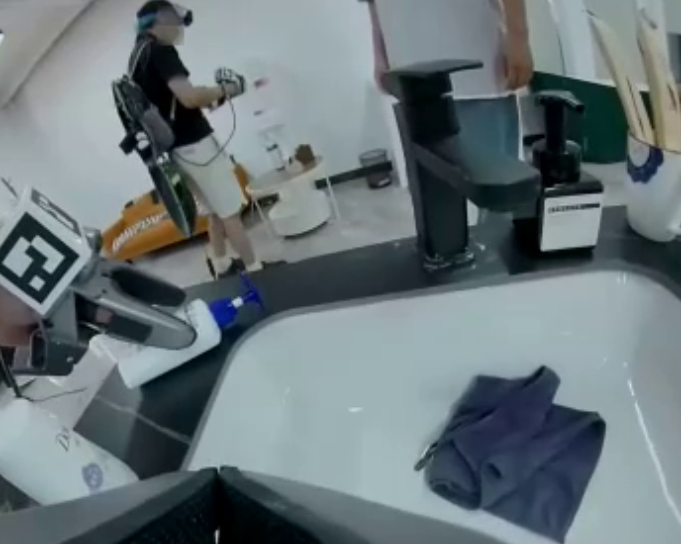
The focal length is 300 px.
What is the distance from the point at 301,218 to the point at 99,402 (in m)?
2.016

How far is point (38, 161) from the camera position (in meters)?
2.371

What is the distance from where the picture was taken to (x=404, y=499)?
0.846ft

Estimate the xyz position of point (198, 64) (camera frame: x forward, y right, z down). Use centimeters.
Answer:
(226.6, -108.5, -192.7)

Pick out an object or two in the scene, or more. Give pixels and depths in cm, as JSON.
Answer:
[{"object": "bottle", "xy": [200, 331], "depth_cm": 26.1}]

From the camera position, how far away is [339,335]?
12.31 inches

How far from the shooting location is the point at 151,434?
8.00 inches

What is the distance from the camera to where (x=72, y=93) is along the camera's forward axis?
7.131 feet

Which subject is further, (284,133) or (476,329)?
(284,133)

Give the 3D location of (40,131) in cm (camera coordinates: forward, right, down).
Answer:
(228.5, -332.5, -194.2)

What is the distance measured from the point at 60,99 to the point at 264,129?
242.0cm

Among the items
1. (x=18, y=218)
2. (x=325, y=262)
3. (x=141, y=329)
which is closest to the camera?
(x=18, y=218)

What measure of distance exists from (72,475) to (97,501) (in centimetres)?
12.7

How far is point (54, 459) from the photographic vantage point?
0.307 ft

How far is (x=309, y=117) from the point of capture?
8.400ft

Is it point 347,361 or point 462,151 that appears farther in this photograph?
point 347,361

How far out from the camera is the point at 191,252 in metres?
2.612

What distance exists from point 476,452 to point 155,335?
32.0 cm
